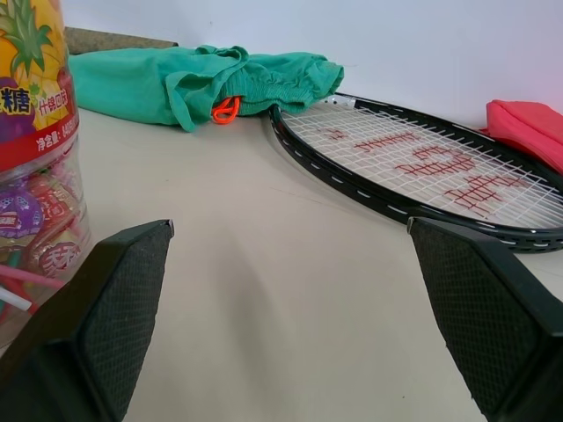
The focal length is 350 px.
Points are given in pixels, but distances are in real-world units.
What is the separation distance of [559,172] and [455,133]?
0.449 ft

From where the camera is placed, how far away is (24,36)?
0.103m

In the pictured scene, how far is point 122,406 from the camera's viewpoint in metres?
0.067

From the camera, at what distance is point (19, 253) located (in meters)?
0.136

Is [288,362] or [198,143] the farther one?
[198,143]

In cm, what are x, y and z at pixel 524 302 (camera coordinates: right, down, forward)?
(4.4, 1.7, 6.0)

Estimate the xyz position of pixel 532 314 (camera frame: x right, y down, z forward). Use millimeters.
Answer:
(44, 18, 58)

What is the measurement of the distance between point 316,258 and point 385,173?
156 mm

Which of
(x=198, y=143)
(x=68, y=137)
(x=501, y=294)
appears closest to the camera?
(x=501, y=294)

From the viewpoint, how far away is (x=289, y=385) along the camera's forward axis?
15.1 cm

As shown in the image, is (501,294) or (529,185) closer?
(501,294)

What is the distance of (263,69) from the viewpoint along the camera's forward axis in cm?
42.5

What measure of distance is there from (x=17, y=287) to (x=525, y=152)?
1.557 feet

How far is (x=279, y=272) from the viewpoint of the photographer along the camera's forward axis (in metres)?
0.214

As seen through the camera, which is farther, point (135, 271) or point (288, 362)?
point (288, 362)

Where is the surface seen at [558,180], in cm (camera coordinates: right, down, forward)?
(29.5, -3.1, 35.7)

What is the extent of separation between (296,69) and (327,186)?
0.202 metres

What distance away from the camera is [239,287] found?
19.7 centimetres

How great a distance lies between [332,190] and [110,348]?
265mm

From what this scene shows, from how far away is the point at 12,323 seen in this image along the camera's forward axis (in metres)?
0.146

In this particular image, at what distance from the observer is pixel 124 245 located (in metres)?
0.075

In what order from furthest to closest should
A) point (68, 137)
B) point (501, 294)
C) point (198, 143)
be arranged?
point (198, 143), point (68, 137), point (501, 294)

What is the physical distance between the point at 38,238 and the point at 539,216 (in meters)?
0.391
